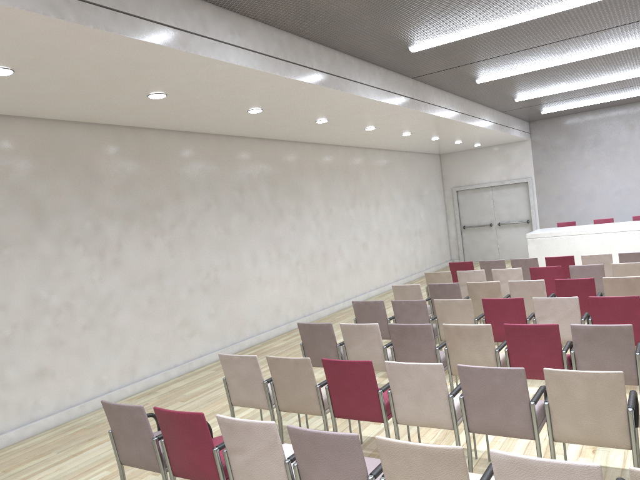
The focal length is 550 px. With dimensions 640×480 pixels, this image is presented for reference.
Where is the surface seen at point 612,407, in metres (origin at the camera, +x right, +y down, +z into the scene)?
(1.76, 1.00, 3.33)

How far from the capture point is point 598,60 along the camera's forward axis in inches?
358

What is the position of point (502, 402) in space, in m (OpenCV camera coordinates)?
(1.20, 1.07, 3.67)

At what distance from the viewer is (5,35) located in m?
3.85

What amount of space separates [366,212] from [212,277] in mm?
5407

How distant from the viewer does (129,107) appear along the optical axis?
638 centimetres

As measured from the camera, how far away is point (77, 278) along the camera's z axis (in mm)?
6677

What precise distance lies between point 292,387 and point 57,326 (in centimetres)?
336

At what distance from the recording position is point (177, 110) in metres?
6.84

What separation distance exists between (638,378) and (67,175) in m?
6.29

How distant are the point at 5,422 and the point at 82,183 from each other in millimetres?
2831

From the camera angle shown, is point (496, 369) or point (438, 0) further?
point (438, 0)

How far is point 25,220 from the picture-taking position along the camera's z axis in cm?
619

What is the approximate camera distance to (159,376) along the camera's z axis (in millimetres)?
7524

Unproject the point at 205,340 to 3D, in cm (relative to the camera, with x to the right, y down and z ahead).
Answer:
(-173, 151, 837)

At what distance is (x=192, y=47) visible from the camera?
15.5ft

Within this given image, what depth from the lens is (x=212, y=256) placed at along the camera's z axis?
863 centimetres

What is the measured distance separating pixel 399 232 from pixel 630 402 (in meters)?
11.2

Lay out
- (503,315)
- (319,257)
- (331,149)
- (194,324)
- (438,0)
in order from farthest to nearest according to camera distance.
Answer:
(331,149) > (319,257) > (194,324) > (503,315) > (438,0)

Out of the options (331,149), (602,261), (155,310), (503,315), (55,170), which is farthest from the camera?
(331,149)

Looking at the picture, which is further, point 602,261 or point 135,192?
point 602,261

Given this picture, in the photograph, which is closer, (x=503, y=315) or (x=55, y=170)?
(x=503, y=315)

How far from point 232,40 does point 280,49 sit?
76 cm
